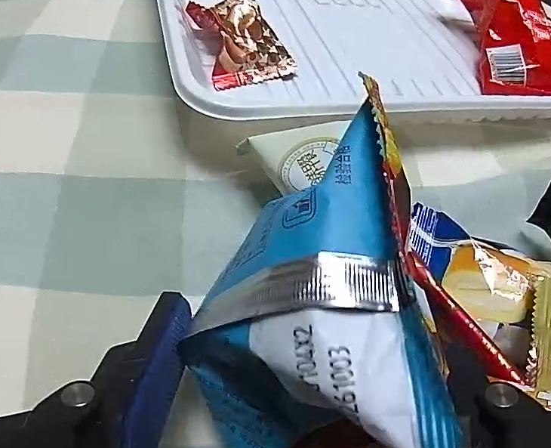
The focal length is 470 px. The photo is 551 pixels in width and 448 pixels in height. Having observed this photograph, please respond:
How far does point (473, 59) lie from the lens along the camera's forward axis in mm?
294

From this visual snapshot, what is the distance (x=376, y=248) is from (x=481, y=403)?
3.5 cm

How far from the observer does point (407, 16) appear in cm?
31.4

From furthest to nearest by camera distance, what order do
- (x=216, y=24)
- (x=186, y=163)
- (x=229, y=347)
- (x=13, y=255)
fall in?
(x=216, y=24) → (x=186, y=163) → (x=13, y=255) → (x=229, y=347)

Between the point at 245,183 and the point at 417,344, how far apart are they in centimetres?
12.5

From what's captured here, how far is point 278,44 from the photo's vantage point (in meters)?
0.241

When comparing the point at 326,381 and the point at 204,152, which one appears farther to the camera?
the point at 204,152

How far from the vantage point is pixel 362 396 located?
0.238ft

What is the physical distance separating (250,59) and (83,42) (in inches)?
3.87

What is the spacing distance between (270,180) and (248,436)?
0.107 meters

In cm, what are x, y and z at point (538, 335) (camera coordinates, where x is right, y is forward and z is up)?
(8.5, 13.3, -3.8)

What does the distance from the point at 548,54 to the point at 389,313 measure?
26.4cm

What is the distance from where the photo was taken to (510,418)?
6.4cm

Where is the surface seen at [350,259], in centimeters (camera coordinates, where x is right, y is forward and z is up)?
(1.4, 8.5, -0.7)

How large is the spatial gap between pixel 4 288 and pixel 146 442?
0.105m

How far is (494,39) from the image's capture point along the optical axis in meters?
0.273

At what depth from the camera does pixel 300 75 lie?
24.4cm

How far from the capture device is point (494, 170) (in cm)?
21.7

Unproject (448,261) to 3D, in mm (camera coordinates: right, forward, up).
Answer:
(64, 165, -15)

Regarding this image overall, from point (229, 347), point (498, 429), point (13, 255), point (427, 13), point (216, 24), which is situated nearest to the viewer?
point (498, 429)

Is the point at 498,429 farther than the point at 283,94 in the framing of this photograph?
No

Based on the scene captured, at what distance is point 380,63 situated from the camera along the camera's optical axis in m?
0.266

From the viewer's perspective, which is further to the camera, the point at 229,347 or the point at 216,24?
the point at 216,24
